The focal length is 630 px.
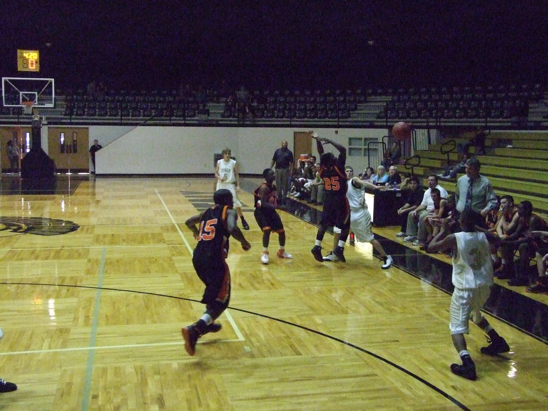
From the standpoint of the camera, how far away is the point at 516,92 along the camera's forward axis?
2130 centimetres

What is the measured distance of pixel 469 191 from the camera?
8641mm

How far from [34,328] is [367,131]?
18.8 m

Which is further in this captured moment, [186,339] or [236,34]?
[236,34]

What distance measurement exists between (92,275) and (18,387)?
397 centimetres

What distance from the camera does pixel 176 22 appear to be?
85.4 ft

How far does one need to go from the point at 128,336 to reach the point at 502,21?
802 inches

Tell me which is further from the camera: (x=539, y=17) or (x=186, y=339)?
(x=539, y=17)

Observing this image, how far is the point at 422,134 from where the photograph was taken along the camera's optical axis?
68.2 ft

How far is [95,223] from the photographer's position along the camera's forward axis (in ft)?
44.3

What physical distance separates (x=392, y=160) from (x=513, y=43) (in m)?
7.98

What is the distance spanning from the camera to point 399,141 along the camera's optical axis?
1988cm

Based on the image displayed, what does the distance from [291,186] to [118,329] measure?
1347cm

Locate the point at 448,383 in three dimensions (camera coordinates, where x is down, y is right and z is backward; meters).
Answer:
(1.44, 1.41, -5.11)

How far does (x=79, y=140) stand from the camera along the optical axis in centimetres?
2789

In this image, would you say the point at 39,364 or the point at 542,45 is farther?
the point at 542,45

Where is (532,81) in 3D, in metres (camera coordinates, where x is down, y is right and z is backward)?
(-4.29, 8.99, -21.95)

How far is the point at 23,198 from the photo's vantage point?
17.6 m

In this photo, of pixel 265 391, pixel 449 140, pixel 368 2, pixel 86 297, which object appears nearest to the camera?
pixel 265 391

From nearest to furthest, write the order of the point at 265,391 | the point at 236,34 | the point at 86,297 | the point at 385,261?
the point at 265,391
the point at 86,297
the point at 385,261
the point at 236,34

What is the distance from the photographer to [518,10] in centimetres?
2105

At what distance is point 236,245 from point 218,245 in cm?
549

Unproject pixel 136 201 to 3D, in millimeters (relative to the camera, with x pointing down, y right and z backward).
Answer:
(-109, -3884, -17812)
